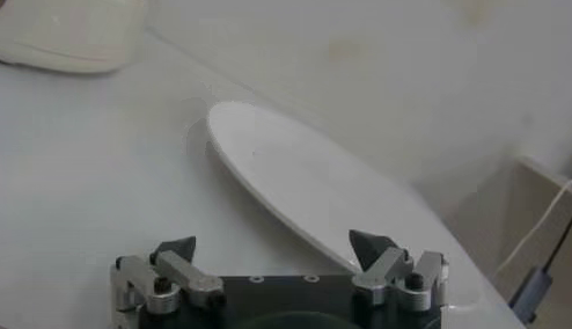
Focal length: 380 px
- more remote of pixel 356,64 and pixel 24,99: Pixel 356,64
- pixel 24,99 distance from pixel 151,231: 14.7 centimeters
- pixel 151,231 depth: 21.7 centimeters
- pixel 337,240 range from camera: 33.1 centimeters
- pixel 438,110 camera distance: 73.3 centimeters
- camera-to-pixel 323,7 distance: 66.2 centimeters
